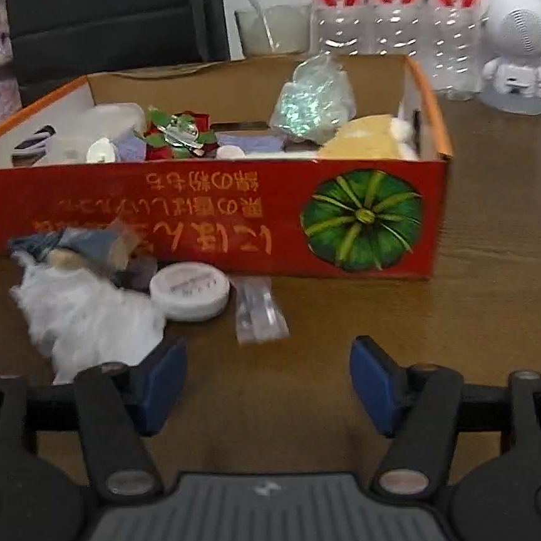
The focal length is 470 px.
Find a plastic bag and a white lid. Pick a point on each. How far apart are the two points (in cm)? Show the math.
Plastic bag: at (314, 104), depth ≈ 35.9 cm
White lid: at (189, 291), depth ≈ 22.9 cm
Offset across the image ≈ 15.1 cm
Depth offset = 35.9 - 22.9 = 13.0 cm
Straight-line distance = √(offset across the image² + depth offset²) = √(15.1² + 13.0²) = 19.9 cm
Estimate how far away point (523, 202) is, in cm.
29.4
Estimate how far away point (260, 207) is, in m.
0.227
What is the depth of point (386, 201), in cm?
21.1
